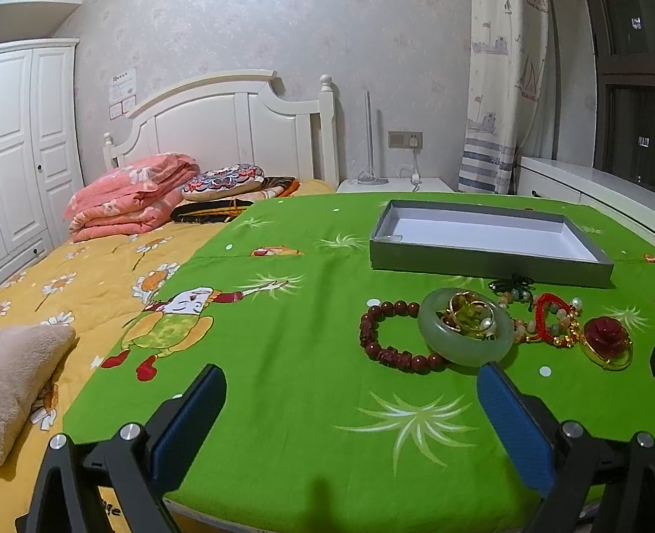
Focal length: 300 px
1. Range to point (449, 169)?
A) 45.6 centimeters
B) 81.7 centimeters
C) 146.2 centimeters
C
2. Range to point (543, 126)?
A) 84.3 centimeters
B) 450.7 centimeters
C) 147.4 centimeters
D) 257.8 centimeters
A
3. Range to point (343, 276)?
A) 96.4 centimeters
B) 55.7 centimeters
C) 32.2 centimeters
C
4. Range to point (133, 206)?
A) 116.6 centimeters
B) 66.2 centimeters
A
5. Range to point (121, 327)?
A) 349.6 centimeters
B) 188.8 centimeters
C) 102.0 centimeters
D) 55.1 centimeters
D
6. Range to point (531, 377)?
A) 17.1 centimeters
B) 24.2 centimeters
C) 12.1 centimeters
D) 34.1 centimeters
A
